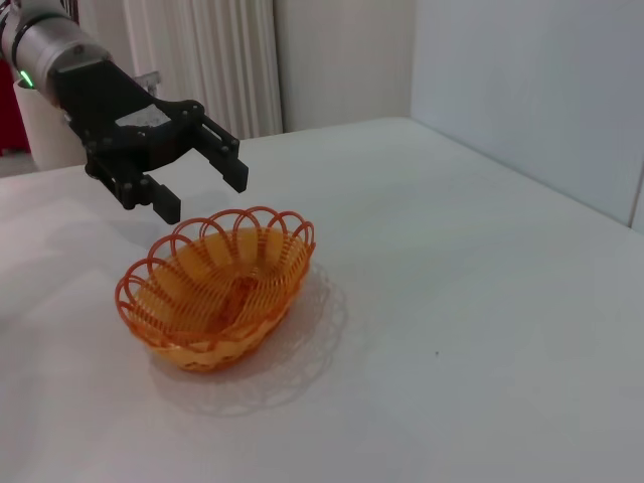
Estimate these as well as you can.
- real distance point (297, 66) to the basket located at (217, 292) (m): 1.33
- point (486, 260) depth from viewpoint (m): 0.50
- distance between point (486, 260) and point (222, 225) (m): 0.24
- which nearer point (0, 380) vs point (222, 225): point (0, 380)
